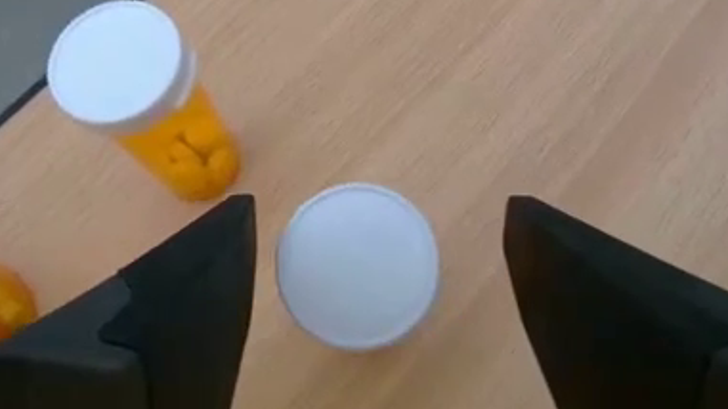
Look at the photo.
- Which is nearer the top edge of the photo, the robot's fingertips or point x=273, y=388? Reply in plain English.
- The robot's fingertips are closer to the top edge than point x=273, y=388.
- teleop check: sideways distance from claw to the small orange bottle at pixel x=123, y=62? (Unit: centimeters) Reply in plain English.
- Laterally, the small orange bottle at pixel x=123, y=62 lies away from the gripper tips by 4.6 cm left.
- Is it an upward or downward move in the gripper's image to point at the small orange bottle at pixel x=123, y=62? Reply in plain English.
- As shown by the wrist cam, the gripper reaches the small orange bottle at pixel x=123, y=62 in aim by moving up.
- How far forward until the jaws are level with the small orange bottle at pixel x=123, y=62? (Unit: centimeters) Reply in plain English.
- In the pointing direction, the distance still to close between the jaws and the small orange bottle at pixel x=123, y=62 is 1.2 cm.
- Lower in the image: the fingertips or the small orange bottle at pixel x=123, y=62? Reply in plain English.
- The fingertips are lower in the image.
